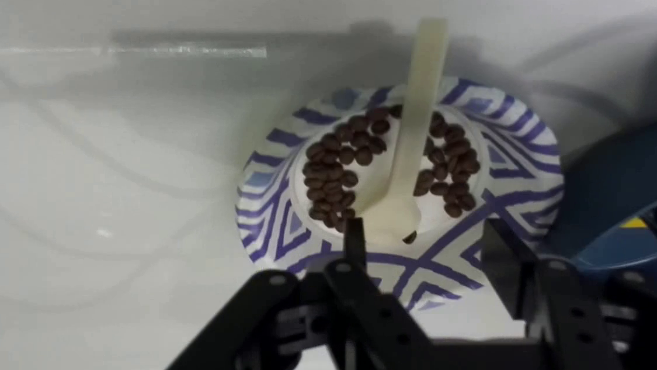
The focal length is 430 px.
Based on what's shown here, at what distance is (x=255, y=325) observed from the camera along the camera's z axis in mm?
100

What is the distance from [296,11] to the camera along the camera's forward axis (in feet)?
0.548

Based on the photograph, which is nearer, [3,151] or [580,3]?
[580,3]

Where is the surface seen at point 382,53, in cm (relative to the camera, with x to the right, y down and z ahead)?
(2.3, -5.5, 17.9)

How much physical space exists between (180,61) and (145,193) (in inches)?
3.15

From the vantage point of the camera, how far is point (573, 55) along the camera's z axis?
7.18 inches

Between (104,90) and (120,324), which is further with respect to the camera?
(120,324)

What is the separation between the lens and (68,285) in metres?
0.274

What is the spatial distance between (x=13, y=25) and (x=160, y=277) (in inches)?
6.27

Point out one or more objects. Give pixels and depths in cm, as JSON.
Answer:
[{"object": "dish", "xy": [268, 197], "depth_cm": 19.5}, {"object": "cream plastic spoon", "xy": [413, 127], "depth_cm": 16.4}]

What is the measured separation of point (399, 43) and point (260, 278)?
113 millimetres

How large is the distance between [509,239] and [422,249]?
11.0 cm

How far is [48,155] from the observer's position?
20.8 centimetres

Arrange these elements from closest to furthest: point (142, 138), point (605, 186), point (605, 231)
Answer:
1. point (605, 231)
2. point (605, 186)
3. point (142, 138)

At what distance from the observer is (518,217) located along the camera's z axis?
0.209 metres

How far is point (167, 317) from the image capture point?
0.303m

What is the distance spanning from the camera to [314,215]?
235 mm

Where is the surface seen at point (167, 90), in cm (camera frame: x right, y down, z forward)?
(-6.9, -4.1, 18.8)
